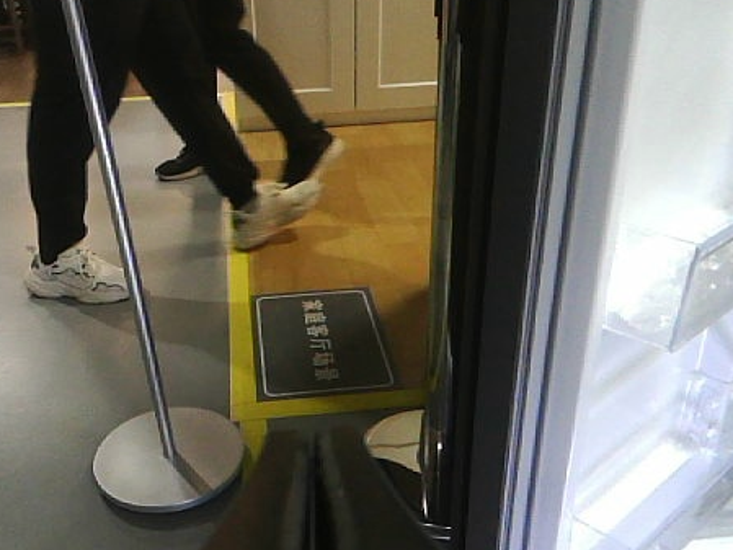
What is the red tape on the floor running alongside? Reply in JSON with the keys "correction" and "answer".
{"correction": "The tape is yellow, not red.", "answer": "It runs along the edge of the wood-look floor."}
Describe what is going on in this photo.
Two people in dark trousers, seen only from about the legs down, are walking across an indoor floor that is part grey and part wood-look. A metal post on a round base stands on the left, and a dark rectangular sign lies on the floor near yellow tape. On the right is a brightly lit white interior with clear shelves or bins, and dark gripper fingers show at the bottom edge.
Compared with pixel (356, 335), is pixel (387, 108) closer to the camera?
no
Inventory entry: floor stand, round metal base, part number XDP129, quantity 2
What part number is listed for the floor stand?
The part number listed for the floor stand is XDP129.
Could you estimate how far the floor sign located at (320, 341) is from the camera in feet? No need to be exact. Just the number.
6
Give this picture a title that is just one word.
Passersby
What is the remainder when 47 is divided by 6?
The remainder is 5, because 6 times 7 is 42 and 47 minus 42 is 5.
Let me check the distance from pixel (722, 191) to the floor sign located at (320, 341). (in feet) No need to be exact. Just the number.
4
